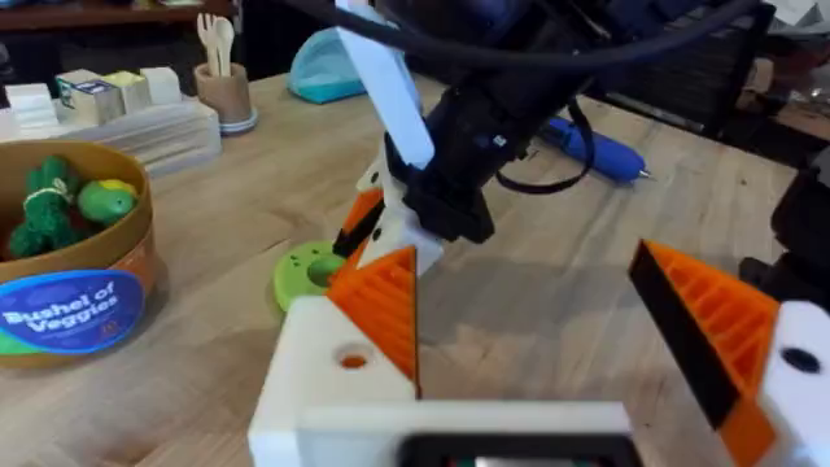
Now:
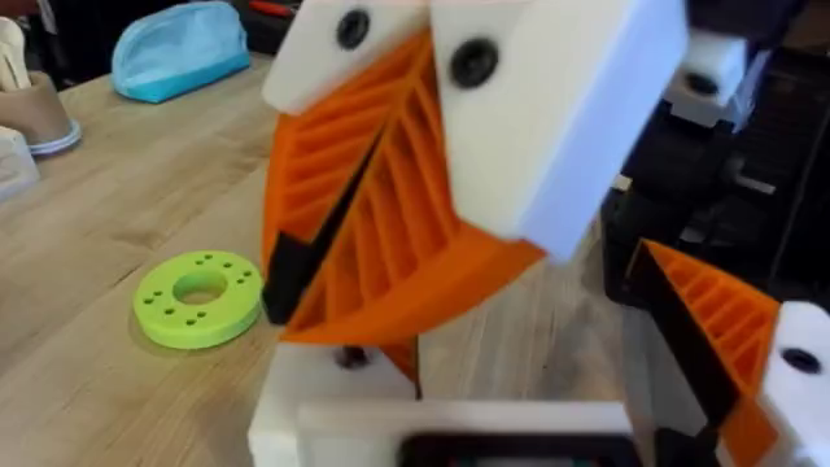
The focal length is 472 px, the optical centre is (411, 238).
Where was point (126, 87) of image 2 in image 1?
[297, 86]
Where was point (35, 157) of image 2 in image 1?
[222, 134]
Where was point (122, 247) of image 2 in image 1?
[274, 220]
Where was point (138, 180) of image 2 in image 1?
[294, 167]
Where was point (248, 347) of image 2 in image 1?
hidden
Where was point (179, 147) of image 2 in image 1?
[331, 144]
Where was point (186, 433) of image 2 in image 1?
hidden
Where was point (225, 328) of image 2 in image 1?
hidden
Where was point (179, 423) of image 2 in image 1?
hidden
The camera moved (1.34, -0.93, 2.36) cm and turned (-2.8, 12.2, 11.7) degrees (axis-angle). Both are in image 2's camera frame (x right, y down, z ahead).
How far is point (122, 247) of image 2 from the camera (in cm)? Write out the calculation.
Match in image 1: (274, 220)
Lens distortion: small
Corrected for the turn = (274, 220) rotated by (2.8, -12.2, -11.7) degrees = (153, 236)
Shift in x = 153 − 122 = 31 px
Pixels from centre = 153 − 411 = -258 px
Depth = (focal length × move right − pixels from centre × move ahead) ÷ shift = (472 × 1.34 − (-258) × 2.36) ÷ 31 = (632.48 − (-608.88)) ÷ 31 = 1241.36 ÷ 31 = 40.0 cm
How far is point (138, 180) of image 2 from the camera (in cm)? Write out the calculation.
Match in image 1: (294, 167)
Lens distortion: small
Corrected for the turn = (294, 167) rotated by (2.8, -12.2, -11.7) degrees = (163, 175)
Shift in x = 163 − 138 = 25 px
Pixels from centre = 163 − 411 = -248 px
Depth = (focal length × move right − pixels from centre × move ahead) ÷ shift = (472 × 1.34 − (-248) × 2.36) ÷ 25 = (632.48 − (-585.28)) ÷ 25 = 1217.76 ÷ 25 = 48.7 cm
